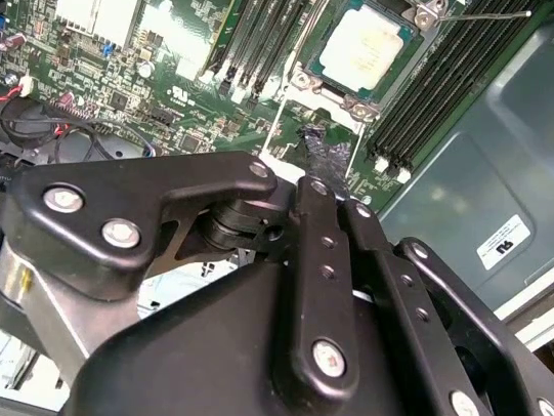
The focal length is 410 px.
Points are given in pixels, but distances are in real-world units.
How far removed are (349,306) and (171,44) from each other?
24.0 centimetres

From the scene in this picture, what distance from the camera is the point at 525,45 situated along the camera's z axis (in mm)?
253

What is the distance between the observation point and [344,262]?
0.296ft

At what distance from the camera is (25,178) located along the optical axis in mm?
70

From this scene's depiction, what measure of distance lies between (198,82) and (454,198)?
0.620ft

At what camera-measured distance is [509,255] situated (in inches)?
8.08

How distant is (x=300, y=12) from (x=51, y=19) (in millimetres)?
161

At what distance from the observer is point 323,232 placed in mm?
98

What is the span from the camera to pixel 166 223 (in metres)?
0.098

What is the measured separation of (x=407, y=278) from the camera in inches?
3.78

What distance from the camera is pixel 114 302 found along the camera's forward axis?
0.237ft

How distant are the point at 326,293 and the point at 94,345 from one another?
0.040 meters

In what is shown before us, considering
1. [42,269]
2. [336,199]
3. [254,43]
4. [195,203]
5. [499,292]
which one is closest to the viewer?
[42,269]

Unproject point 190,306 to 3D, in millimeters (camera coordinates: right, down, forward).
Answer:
(-14, 17, 70)

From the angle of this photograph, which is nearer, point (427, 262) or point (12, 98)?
point (427, 262)

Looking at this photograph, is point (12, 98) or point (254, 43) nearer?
point (254, 43)

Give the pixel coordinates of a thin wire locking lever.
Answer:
[484,16]

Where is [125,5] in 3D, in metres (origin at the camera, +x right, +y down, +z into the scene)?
(-0.093, -0.124, 0.244)
